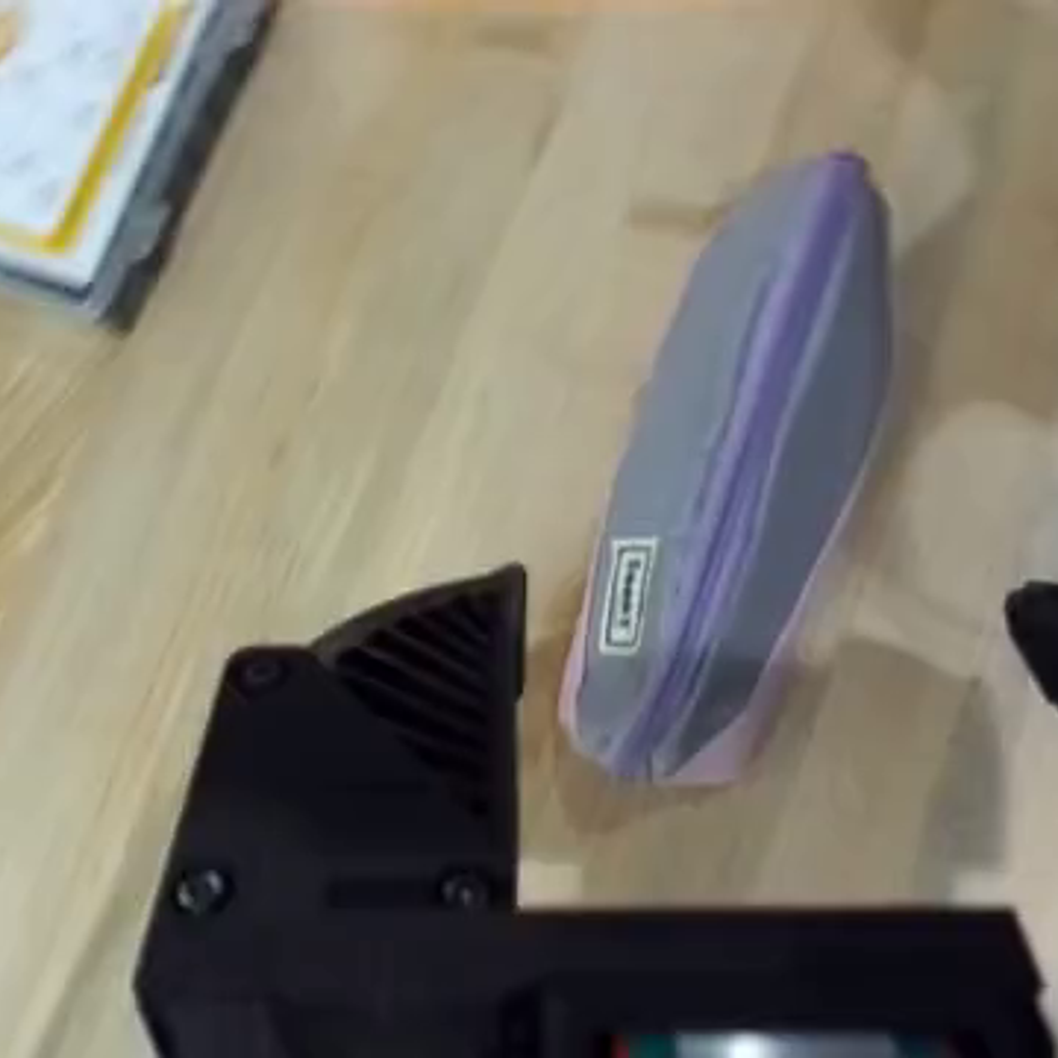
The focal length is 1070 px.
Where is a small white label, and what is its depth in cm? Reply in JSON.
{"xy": [630, 571], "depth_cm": 33.4}
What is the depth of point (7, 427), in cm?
46.1
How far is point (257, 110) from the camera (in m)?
0.478
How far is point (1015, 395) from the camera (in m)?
0.410
